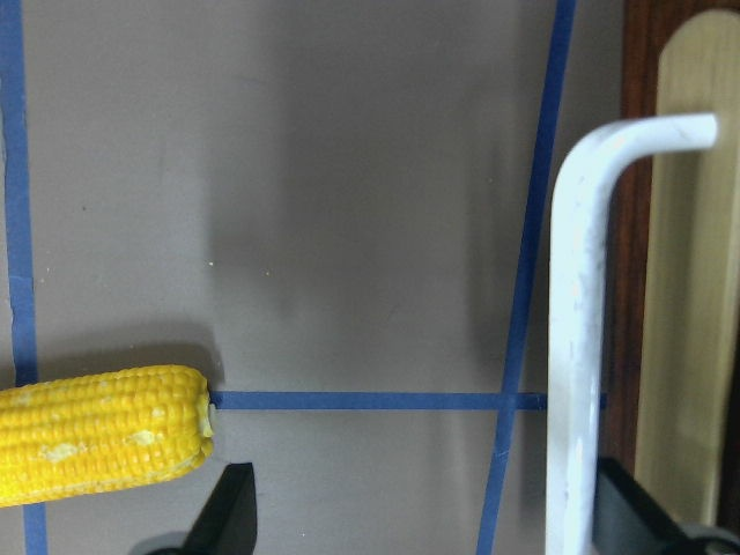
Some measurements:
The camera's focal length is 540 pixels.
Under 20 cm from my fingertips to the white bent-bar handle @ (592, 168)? Yes.
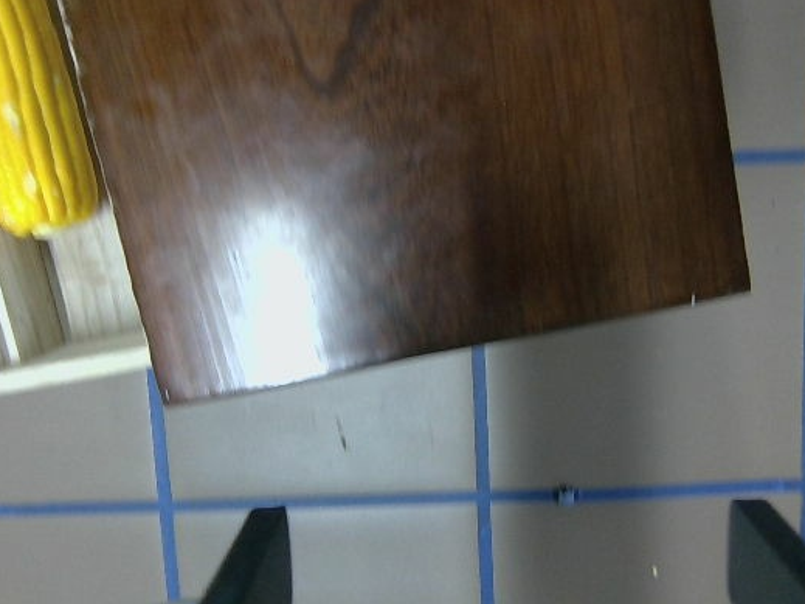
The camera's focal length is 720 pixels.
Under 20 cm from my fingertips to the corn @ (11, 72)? No.
